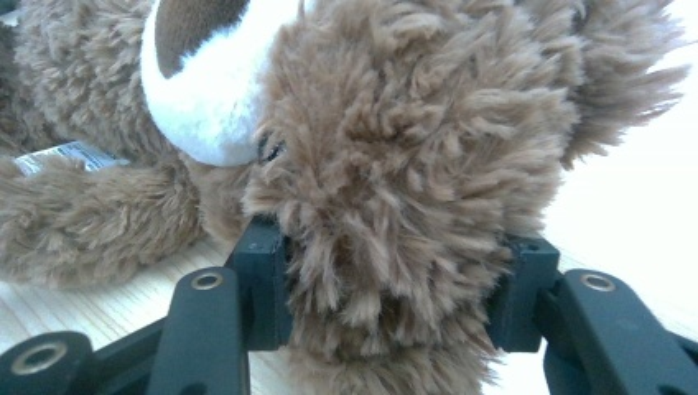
Tell me how far into the scene point (224, 86) sits, measured from the camera. Roughly is fine. Reply in plain English.
=> In camera coordinates, point (224, 86) has a depth of 8 cm.
Under 3.5 cm from the camera, point (418, 250)? Reply YES or NO.
=> NO
Point (379, 28) closer than 9 cm to the lens? Reply YES or NO.
=> YES
How far off is point (81, 306) from whoever took this picture? Roughly is fine. Reply in plain English.
=> The camera sees point (81, 306) at a depth of 15 cm.
How far apart are point (418, 250) and point (320, 94) in real space, point to point? Roughly is fine. Reply in plain English.
=> The distance separating point (418, 250) and point (320, 94) is roughly 3 cm.
